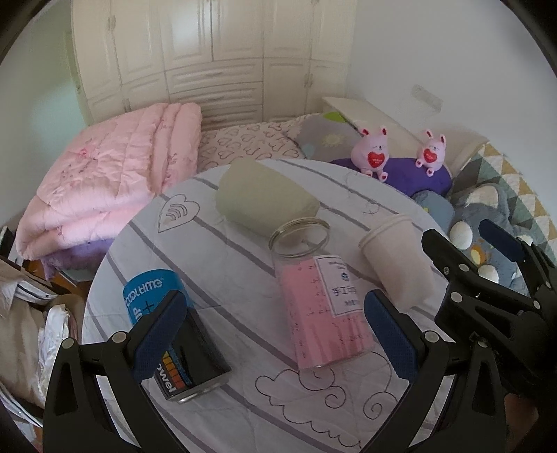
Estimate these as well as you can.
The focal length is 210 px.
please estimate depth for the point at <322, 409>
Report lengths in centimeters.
about 14.0cm
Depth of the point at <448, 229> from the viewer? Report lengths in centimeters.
about 55.0cm
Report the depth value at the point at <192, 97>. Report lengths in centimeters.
about 139.7cm
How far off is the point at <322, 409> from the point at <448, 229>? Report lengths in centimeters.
about 70.4cm
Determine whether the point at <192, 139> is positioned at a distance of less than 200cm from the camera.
yep
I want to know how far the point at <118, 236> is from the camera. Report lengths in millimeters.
about 250mm
